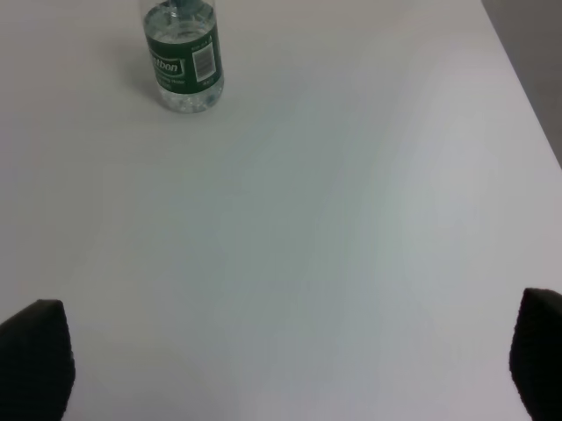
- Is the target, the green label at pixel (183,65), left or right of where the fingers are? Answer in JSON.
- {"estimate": "left"}
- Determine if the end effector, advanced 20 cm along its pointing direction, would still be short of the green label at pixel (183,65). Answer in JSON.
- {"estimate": true}
